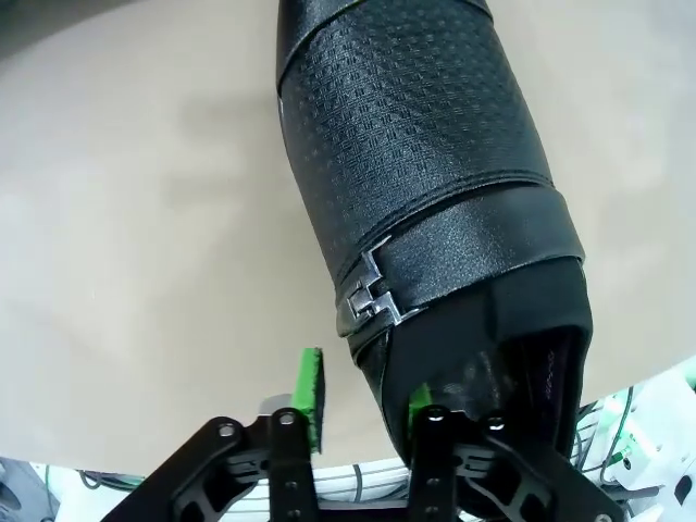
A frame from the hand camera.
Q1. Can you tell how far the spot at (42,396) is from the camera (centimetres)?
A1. 19.8 centimeters

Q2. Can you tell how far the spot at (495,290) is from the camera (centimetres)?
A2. 9.1 centimeters

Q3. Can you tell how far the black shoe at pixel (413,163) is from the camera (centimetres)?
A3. 10.2 centimeters

